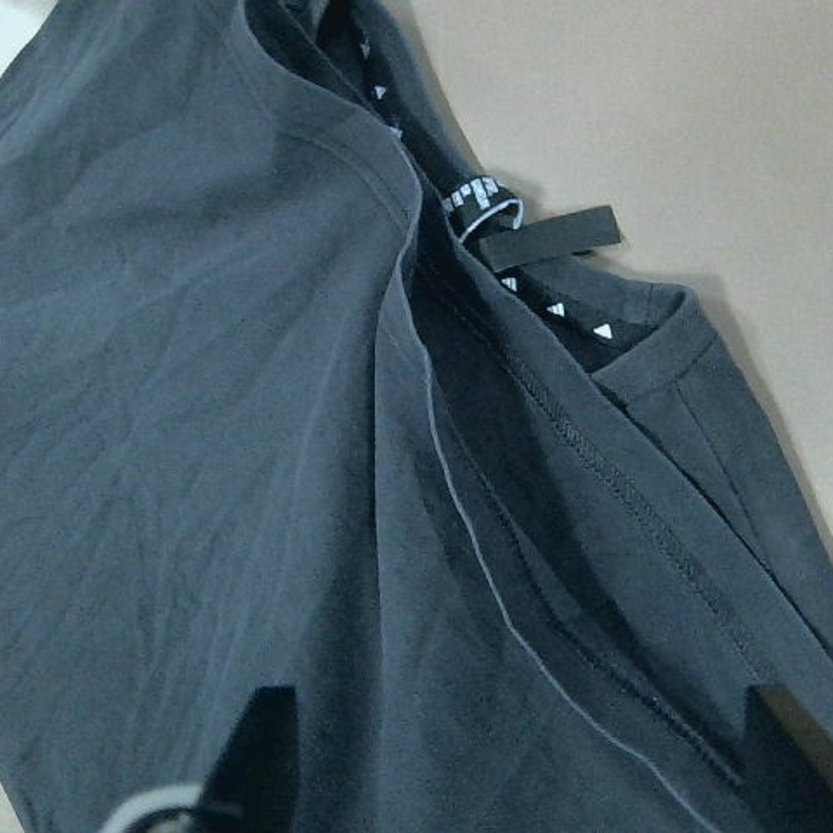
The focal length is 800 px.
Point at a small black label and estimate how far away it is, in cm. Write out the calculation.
Location: (545, 235)
Edges: (480, 256), (617, 224)
Apparent size = sqrt((617 - 480)^2 + (256 - 224)^2) = 141 px
Actual size ≈ 4.9 cm
Depth = focal length * actual size / apparent size = 800 * 4.9 / 141 = 27.8 cm
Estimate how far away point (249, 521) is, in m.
0.333
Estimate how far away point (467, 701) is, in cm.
27.9
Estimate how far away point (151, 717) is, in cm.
34.9
